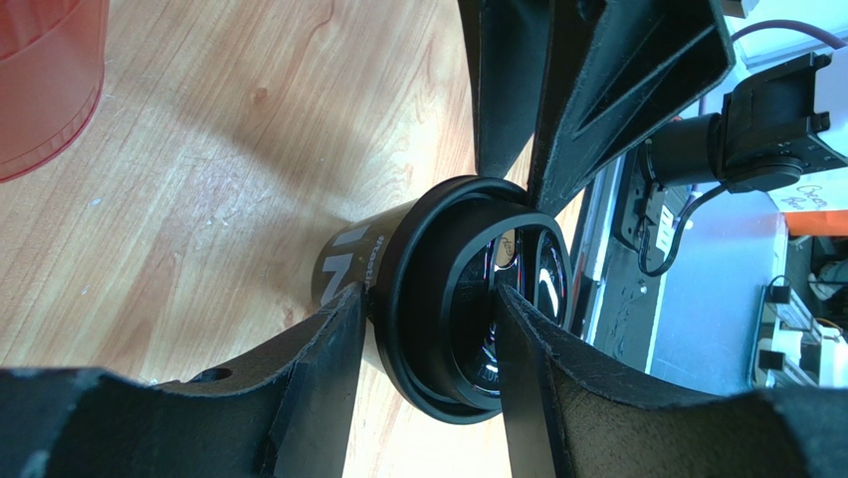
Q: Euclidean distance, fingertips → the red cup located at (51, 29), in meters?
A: It's 0.114 meters.
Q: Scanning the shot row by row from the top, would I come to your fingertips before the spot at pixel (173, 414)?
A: Yes.
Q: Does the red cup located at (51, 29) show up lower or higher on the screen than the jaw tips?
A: The red cup located at (51, 29) is higher in the frame.
